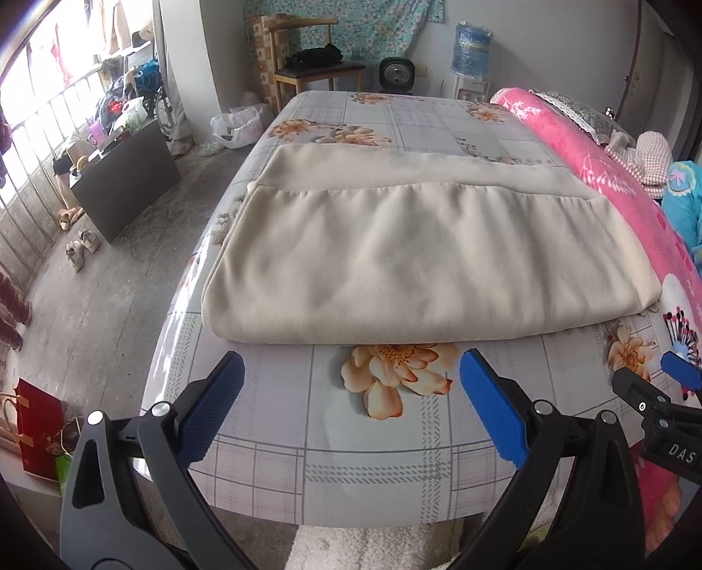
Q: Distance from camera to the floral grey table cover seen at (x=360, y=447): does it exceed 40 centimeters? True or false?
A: False.
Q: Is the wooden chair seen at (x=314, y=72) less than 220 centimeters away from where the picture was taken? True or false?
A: True.
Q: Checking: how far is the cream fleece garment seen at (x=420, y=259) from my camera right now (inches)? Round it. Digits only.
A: 8
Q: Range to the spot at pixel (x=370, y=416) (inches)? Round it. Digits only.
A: 7
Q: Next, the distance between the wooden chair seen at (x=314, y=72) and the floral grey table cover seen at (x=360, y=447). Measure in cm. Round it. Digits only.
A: 142
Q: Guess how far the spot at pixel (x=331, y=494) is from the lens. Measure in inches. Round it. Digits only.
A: 5
